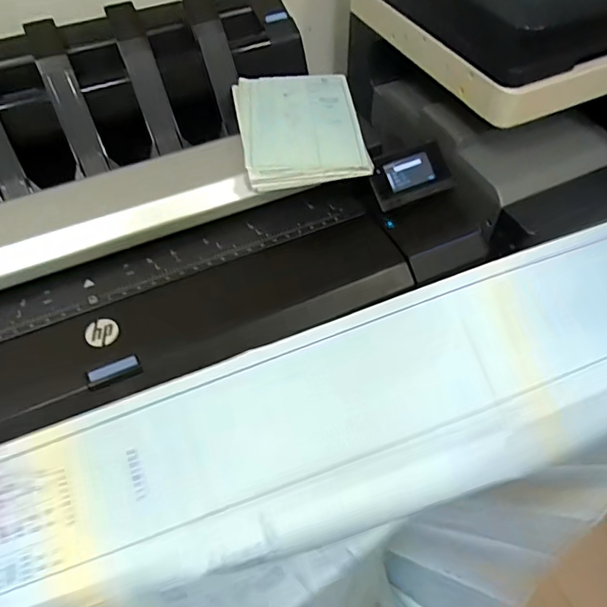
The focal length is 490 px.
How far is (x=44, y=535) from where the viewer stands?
11.83 inches

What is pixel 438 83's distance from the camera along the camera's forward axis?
44.97 inches

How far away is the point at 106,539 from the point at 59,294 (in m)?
0.63

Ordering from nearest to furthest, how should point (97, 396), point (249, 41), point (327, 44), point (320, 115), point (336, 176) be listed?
1. point (97, 396)
2. point (336, 176)
3. point (320, 115)
4. point (249, 41)
5. point (327, 44)

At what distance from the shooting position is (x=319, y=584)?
1.102 ft

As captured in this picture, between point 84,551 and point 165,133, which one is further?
point 165,133

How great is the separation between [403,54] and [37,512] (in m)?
1.24

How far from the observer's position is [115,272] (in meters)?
0.85

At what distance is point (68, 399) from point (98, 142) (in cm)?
55.3

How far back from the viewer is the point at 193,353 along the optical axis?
75.9 centimetres

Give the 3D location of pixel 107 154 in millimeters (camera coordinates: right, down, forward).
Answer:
(-405, -308, 1016)

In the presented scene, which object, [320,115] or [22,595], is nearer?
[22,595]

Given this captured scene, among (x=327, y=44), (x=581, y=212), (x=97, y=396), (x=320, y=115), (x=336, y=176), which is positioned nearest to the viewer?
(x=97, y=396)

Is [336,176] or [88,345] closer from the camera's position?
[88,345]

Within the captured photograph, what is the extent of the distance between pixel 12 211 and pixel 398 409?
94.2 centimetres

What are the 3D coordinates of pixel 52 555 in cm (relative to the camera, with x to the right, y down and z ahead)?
(-15.2, 15.3, 29.7)

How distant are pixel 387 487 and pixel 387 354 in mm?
82

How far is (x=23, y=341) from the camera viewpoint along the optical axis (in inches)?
30.40

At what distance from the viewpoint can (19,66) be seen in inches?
37.12

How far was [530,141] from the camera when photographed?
115.5 cm

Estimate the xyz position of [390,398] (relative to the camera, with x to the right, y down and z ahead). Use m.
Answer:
(0.055, 0.060, 0.310)

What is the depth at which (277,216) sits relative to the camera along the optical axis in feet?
3.06

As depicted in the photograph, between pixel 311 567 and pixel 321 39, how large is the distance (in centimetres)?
147.8
